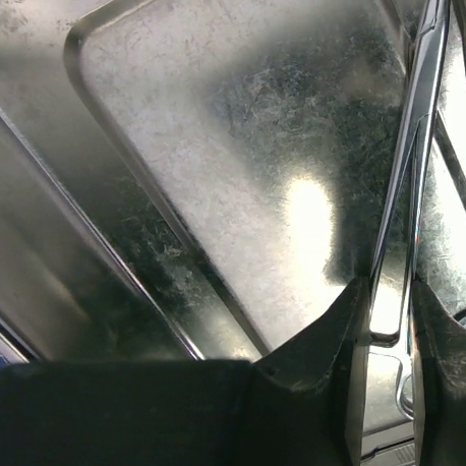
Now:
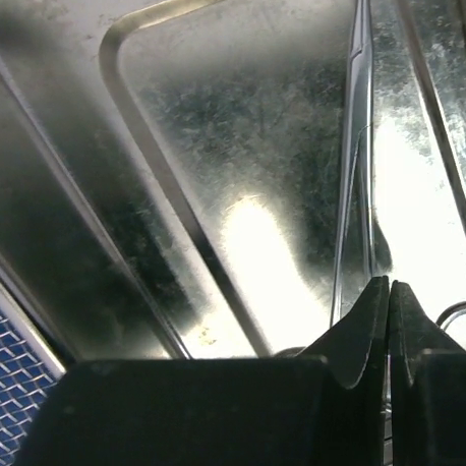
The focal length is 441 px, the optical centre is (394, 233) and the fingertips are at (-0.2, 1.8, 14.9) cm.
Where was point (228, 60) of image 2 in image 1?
[186, 57]
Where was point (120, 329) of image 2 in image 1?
[114, 337]
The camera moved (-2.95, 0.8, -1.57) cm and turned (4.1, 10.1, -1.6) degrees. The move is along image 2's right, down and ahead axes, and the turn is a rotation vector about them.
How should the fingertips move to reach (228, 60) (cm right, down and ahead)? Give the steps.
In image 1: (186, 57)
Lens distortion: small
Corrected for the turn = (186, 57) rotated by (-4.1, -10.1, 1.6) degrees = (94, 69)
Disparity in x = 94 - 228 = -134 px
Pixels from centre = 94 - 394 = -300 px
Depth = (focal length × move right - pixels from centre × move ahead) / disparity = (441 × (-2.95) - (-300) × (-1.57)) / (-134) = (-1300.95 - 471) / (-134) = -1771.95 / (-134) = 13.2 cm
Right of the camera = (x - centre x) × depth / focal length = (228 - 394) × 13.2 / 441 = -5.0 cm
Down from the camera = (y - centre y) × depth / focal length = (60 - 233) × 13.2 / 441 = -5.2 cm
Offset = (right, down, depth) - fingertips = (-5.0, -5.2, 13.2) - (-0.2, 1.8, 14.9) = (-4.8, -7.0, -1.7) cm
Between the fingers? no
